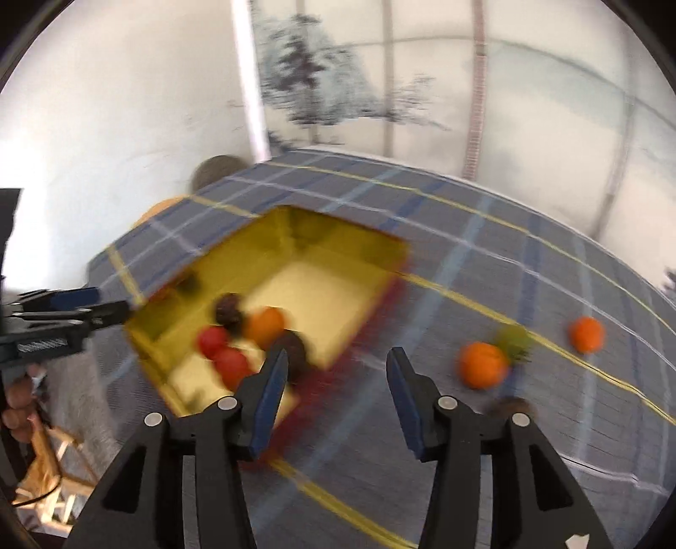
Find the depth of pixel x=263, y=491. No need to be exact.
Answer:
I'd say 0.13 metres.
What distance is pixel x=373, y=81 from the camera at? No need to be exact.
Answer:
The camera is 0.90 metres from pixel x=373, y=81.
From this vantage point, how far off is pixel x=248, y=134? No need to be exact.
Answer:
Somewhere near 1.56 metres.
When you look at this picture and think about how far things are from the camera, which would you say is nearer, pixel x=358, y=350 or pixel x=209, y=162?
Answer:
Pixel x=358, y=350, by the look of it.
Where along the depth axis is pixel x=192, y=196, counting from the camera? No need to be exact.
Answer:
I'd estimate 0.50 metres.
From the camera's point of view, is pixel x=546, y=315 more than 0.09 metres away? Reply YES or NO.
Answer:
YES
